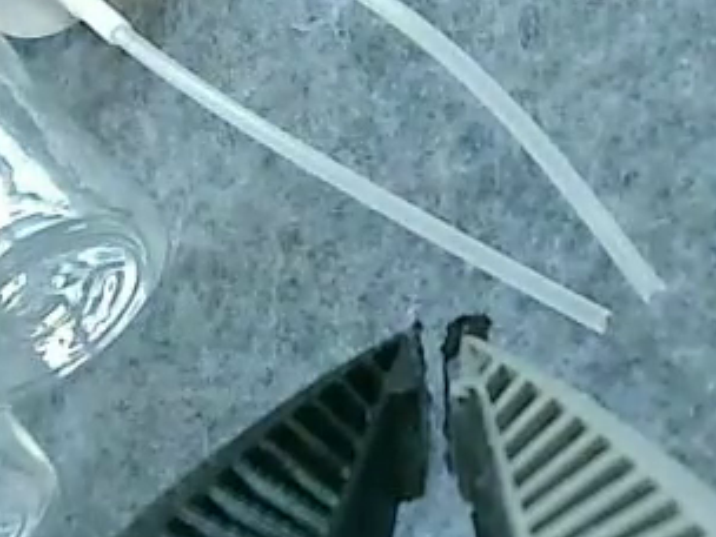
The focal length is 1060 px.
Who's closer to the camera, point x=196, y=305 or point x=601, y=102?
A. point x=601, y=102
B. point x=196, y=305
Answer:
A
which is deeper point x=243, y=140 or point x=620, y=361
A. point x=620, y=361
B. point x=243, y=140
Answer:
B
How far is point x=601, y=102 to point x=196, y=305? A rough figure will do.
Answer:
3 inches
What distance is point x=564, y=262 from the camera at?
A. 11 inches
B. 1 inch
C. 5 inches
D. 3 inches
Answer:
C
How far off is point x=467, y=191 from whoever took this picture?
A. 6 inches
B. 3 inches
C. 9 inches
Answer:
A
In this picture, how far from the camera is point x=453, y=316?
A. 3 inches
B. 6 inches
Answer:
B
